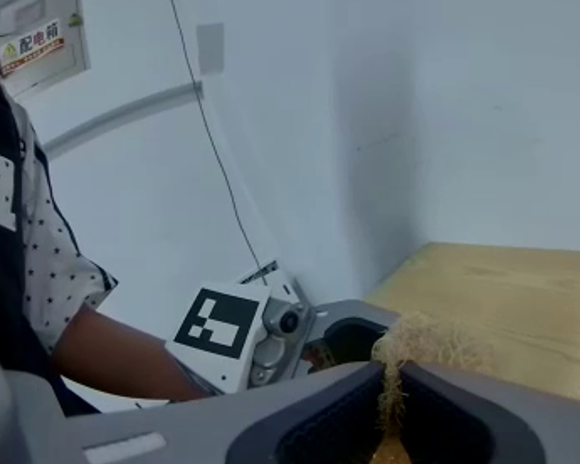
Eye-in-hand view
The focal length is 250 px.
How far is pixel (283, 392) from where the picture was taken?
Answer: 8 centimetres
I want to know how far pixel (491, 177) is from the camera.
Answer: 32 centimetres
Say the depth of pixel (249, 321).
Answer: 20 centimetres
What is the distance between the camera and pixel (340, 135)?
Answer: 59 centimetres
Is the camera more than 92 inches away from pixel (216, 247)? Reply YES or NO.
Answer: NO
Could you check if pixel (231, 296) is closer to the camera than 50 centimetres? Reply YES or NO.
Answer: YES
